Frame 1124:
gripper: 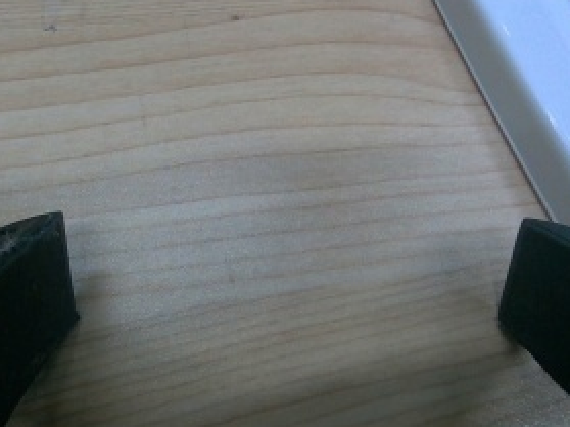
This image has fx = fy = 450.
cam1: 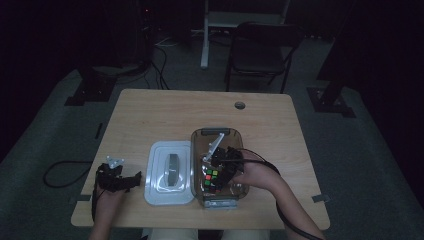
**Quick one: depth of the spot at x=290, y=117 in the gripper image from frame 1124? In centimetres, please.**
11.9 centimeters

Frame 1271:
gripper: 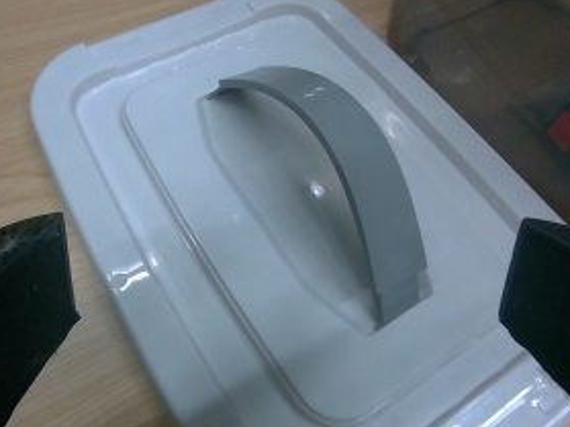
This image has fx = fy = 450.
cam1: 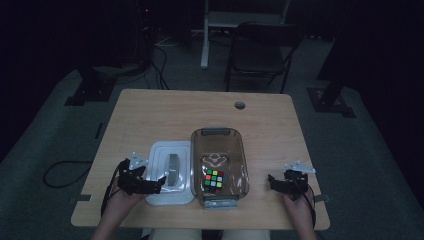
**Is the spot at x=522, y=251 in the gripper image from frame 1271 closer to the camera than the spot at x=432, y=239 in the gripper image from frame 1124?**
yes

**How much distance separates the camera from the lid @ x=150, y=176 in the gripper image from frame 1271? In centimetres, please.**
18.5 centimeters

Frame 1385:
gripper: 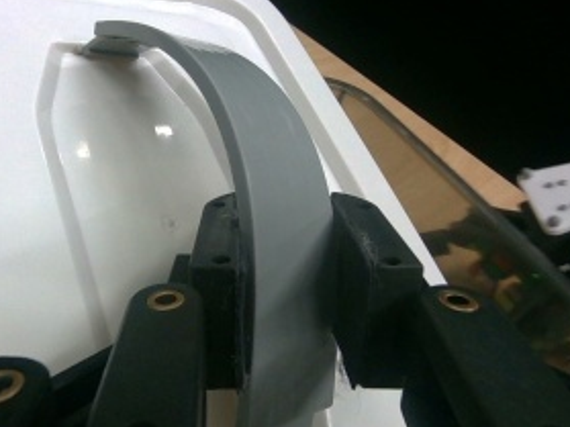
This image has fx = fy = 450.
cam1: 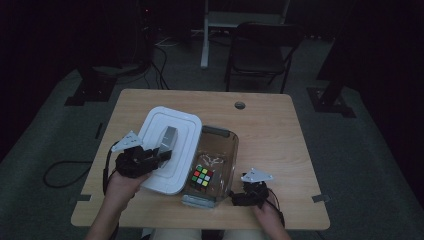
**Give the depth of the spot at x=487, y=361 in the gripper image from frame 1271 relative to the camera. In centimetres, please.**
16.6 centimeters

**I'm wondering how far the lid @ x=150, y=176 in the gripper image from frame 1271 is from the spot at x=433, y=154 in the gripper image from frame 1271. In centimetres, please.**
12.8 centimeters

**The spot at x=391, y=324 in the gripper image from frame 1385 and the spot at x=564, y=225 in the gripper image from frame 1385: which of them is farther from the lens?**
the spot at x=564, y=225 in the gripper image from frame 1385

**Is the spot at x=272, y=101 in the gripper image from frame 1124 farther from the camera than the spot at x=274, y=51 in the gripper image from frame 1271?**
no

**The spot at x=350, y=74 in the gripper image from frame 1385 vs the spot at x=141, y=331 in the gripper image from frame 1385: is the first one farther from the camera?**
yes

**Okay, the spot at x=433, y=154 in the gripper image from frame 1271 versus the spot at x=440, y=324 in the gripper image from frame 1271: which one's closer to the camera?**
the spot at x=440, y=324 in the gripper image from frame 1271

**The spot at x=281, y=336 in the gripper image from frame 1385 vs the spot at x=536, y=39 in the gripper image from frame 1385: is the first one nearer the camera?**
yes

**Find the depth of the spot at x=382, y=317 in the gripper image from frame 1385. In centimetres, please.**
7.6 centimeters

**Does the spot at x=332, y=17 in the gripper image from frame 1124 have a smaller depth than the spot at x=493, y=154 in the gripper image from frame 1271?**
yes

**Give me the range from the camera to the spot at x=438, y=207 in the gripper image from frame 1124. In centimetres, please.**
11.1 centimeters

